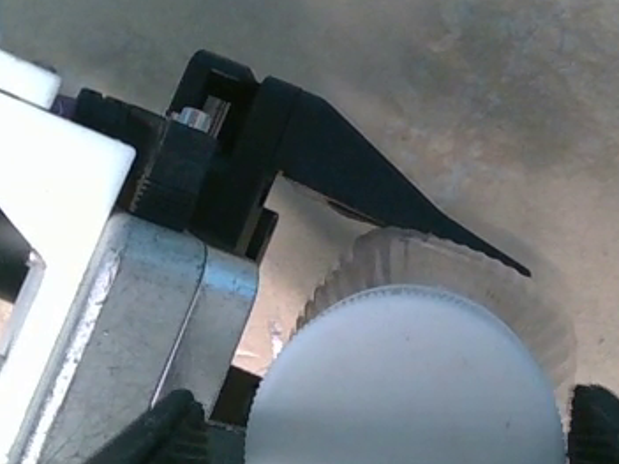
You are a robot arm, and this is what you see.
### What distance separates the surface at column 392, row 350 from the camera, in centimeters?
Around 9.0 centimeters.

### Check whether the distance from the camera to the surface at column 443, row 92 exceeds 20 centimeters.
Yes.

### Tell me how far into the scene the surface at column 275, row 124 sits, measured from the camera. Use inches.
Around 6.5 inches.

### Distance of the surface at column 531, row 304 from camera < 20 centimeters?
No.

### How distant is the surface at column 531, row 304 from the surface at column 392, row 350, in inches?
Around 8.1 inches.

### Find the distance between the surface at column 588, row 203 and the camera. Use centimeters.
Around 27.5 centimeters.

